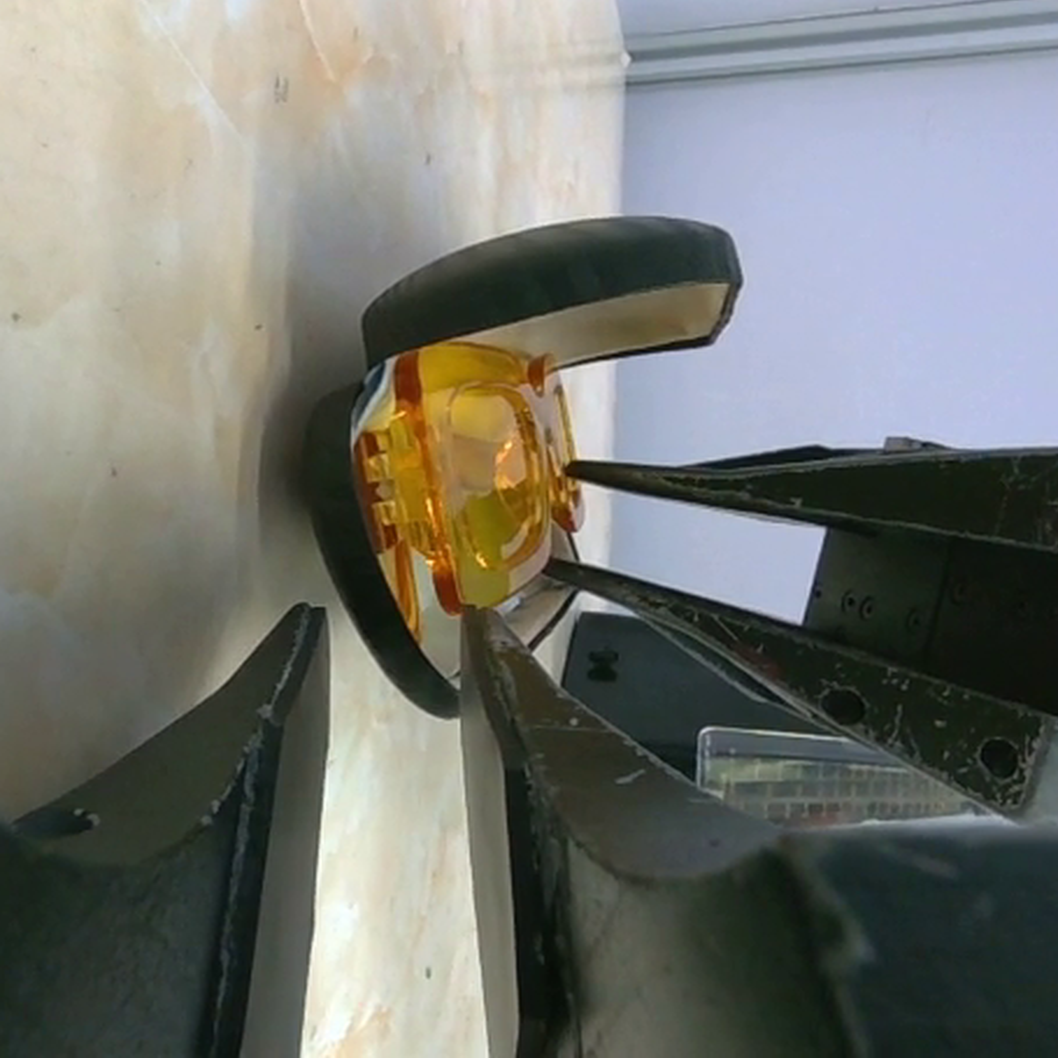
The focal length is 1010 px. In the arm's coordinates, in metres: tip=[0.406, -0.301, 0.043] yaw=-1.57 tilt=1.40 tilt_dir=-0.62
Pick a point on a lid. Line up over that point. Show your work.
Lid: pixel (549, 268)
Going straight down, the gripper lands at: (386, 630)
Gap right in the picture ≈ 0.008 m
Gap up in the picture ≈ 0.055 m
Picture right, in the arm's axes = (cos(yaw), sin(yaw)) = (cos(-1.57), sin(-1.57)) = (0.001, -1.000)
Picture up, in the arm's axes = (-sin(yaw), cos(yaw)) = (1.000, 0.001)
Move = gap right × picture right + gap up × picture up = 0.008 × (0.001, -1.000) + 0.055 × (1.000, 0.001) = (0.055, -0.008) m
New position = tip + move = (0.406, -0.301) + (0.055, -0.008) = (0.461, -0.309) m
Length of the move = √(0.055² + (-0.008)²) = 0.056 m
Lined up before moving (within 0.02 m)? 0.056 ≥ 0.02, so no
